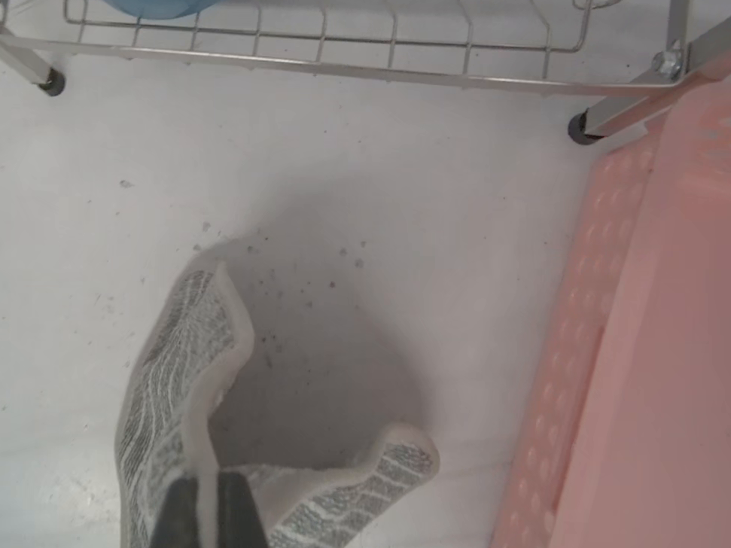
Estimate the distance from the camera to the point at (407, 270).
A) 21.8 inches
B) 11.8 inches
Answer: B
What distance is the point at (463, 318) from the camera at?
A) 18.9 inches
B) 47.3 inches
C) 29.9 inches
D) 12.0 inches
Answer: D
Which one is less deep in the scene, the point at (389, 529) or the point at (641, 145)?
A) the point at (641, 145)
B) the point at (389, 529)
Answer: A
Depth estimate for the point at (689, 462), please.
A) 12.4 inches
B) 3.2 inches
C) 1.7 inches
D) 6.3 inches
Answer: A
what's the real distance the point at (129, 136) to the point at (7, 394)
A) 4.1 inches
B) 2.5 inches
C) 6.8 inches
D) 1.5 inches
Answer: C
Based on this photo, what's the distance between the point at (389, 529) and the point at (689, 462)?
A) 9.9 inches
B) 5.8 inches
C) 29.1 inches
D) 17.0 inches
Answer: B
